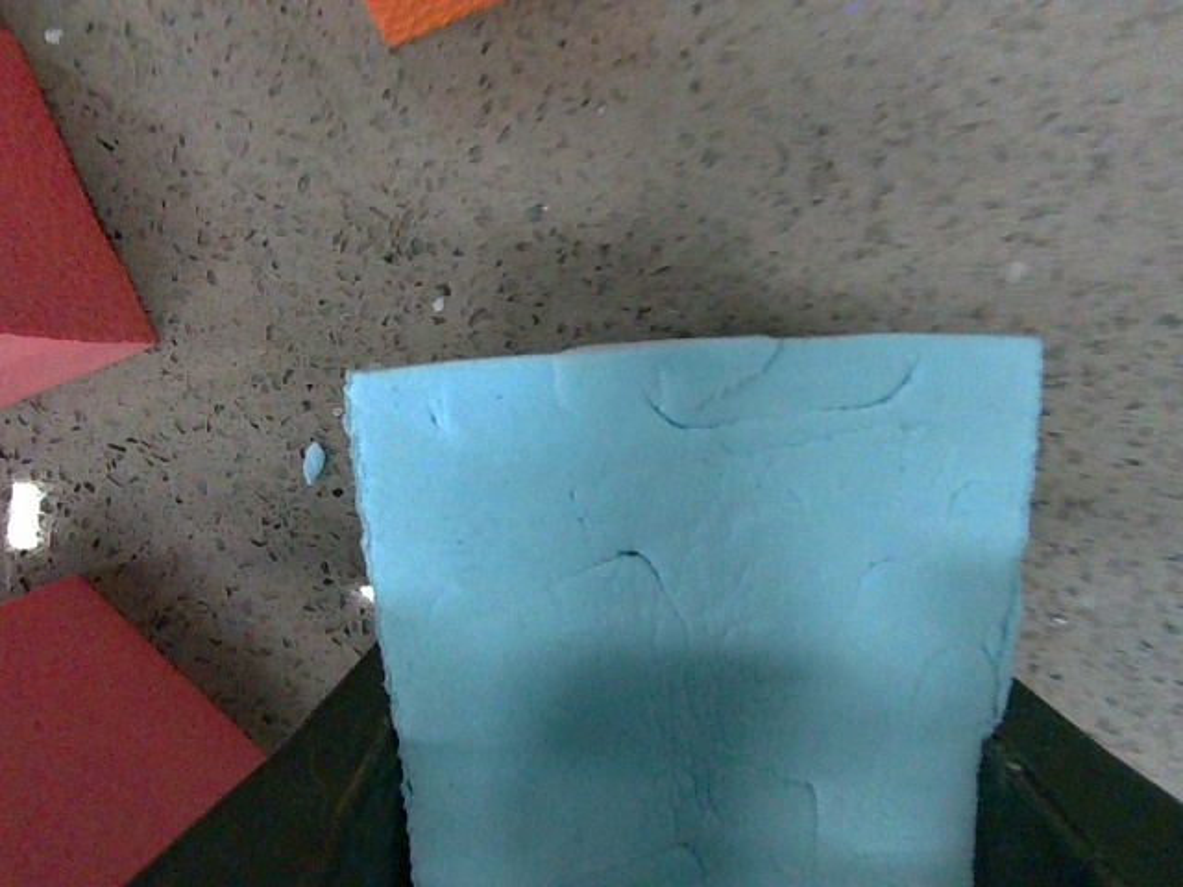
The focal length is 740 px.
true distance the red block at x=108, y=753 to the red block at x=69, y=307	7.0cm
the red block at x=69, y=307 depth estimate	11.6cm
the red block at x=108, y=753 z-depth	11.2cm
